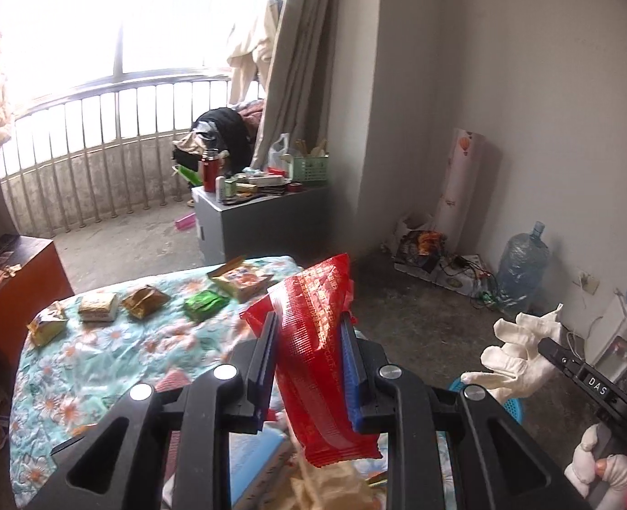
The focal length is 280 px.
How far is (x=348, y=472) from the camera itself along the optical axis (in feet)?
0.649

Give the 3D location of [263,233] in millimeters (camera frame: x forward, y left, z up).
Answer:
(1257, 228, 96)

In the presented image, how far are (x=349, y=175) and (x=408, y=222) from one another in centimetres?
56.0

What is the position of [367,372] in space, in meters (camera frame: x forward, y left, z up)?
(0.080, -0.017, -0.036)

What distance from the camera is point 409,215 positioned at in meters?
1.774

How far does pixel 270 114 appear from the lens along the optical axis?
4.289 ft

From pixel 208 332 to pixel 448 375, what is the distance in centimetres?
94.0

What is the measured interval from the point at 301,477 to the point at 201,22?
9.339ft

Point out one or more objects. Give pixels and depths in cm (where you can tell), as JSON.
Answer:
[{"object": "yellow cloth", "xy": [321, 509]}, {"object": "red plastic wrapper", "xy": [316, 363], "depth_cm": 10.2}, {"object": "floral bed cover", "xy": [94, 359], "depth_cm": 31.5}, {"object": "glove", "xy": [516, 359]}, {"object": "orange box", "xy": [7, 290]}, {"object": "grey cabinet", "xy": [258, 222], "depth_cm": 121.3}]

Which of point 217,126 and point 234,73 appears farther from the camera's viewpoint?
point 234,73

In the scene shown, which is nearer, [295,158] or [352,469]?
[352,469]

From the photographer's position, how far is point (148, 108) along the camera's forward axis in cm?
171.5

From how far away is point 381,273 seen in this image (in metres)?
1.512

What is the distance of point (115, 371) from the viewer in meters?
0.313

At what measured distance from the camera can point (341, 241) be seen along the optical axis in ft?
5.257

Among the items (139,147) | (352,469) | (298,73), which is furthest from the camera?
(139,147)

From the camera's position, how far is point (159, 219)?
1908 mm

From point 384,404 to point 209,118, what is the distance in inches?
70.46
